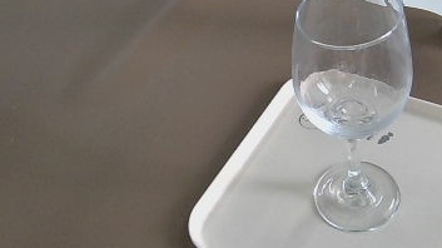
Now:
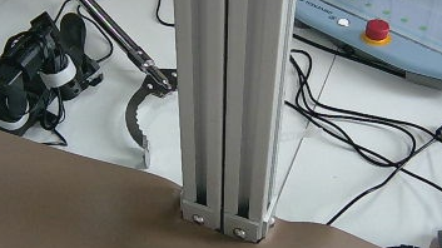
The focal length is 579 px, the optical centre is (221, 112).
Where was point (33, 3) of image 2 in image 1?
out of view
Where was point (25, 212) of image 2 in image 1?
hidden
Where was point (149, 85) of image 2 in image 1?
out of view
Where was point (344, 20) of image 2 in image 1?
out of view
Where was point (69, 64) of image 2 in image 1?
out of view
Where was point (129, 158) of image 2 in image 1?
hidden
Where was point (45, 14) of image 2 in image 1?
out of view
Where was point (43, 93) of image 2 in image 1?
out of view
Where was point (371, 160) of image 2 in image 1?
out of view
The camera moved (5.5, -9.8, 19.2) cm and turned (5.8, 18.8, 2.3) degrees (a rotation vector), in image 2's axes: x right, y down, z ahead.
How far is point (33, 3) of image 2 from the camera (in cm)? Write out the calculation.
Match in image 1: out of view, so can't triangulate
Depth ~ 85.6 cm
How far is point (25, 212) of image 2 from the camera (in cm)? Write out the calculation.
Match in image 1: hidden, so can't triangulate
Depth ~ 44.8 cm
